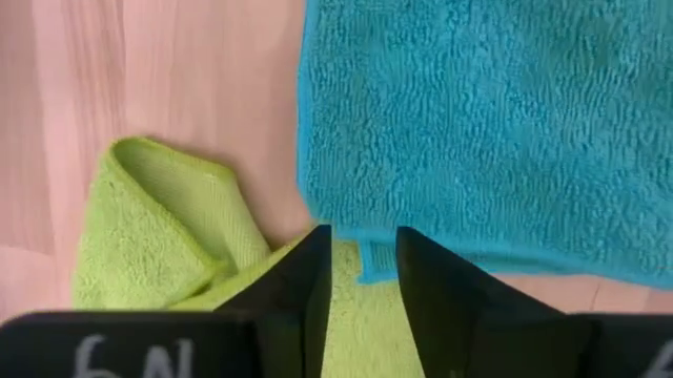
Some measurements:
(1) Which thirds line could the teal towel at pixel x=487, y=104 reach without crossing the centre of the frame: right or left?
Options: right | left
Solution: right
(2) Would you need to add to the green towel at pixel x=174, y=248's x-coordinate to reach the centre's x?
Options: no | yes
Solution: yes
(3) Suppose the left side of the image were blacked out. Would the part of the green towel at pixel x=174, y=248 be hidden?
Options: no | yes
Solution: yes
